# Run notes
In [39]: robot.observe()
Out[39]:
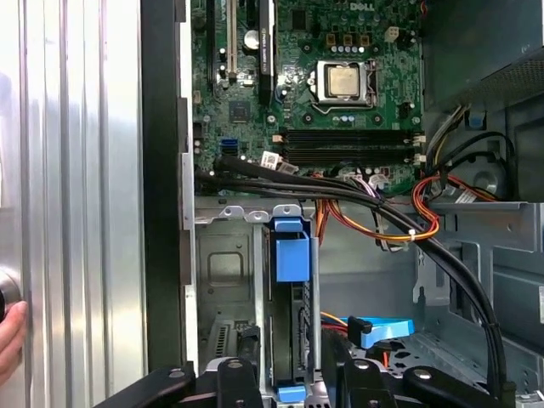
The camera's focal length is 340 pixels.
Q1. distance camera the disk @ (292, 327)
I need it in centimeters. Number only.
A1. 21.3

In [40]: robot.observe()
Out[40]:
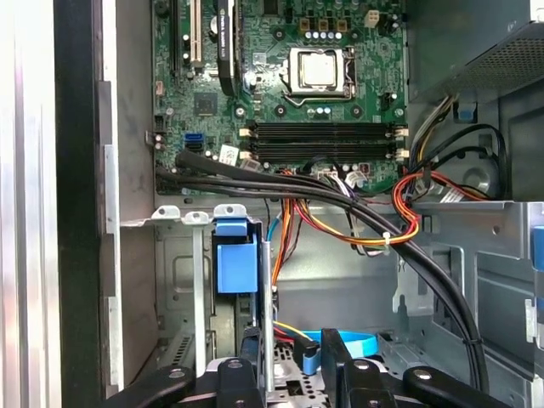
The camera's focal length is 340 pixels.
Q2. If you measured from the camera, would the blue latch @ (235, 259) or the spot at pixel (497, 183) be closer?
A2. blue latch @ (235, 259)

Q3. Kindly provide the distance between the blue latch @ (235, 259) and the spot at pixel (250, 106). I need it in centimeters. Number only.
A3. 18.9

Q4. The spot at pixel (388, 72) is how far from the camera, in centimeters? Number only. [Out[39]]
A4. 35.8

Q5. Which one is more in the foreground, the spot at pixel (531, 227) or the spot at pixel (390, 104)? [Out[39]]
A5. spot at pixel (531, 227)

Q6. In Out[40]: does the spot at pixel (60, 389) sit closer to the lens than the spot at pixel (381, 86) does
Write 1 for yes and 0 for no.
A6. 1

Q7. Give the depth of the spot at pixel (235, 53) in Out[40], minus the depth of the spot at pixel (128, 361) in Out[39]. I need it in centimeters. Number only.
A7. -9.4

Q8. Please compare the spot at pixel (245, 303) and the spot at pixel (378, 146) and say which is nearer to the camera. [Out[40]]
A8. spot at pixel (245, 303)

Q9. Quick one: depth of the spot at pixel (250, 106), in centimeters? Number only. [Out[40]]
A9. 32.3

